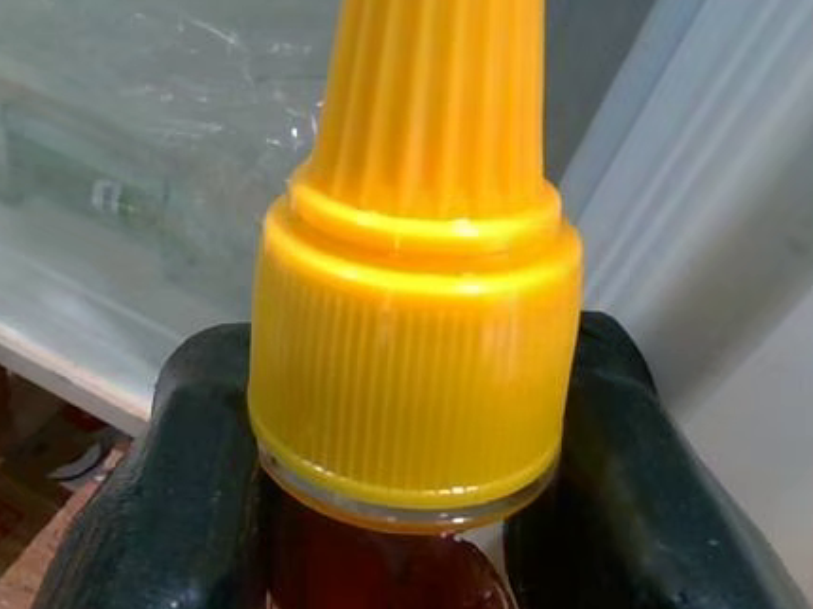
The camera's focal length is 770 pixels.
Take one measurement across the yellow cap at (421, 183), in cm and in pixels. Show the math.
Actual size ≈ 2.1 cm
Edges: (294, 177), (553, 190)
Size in the image = √((553 − 294)² + (190 − 177)²) = 259 px
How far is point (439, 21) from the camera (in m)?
0.06
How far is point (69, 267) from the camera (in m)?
0.43
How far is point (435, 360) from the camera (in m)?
0.06
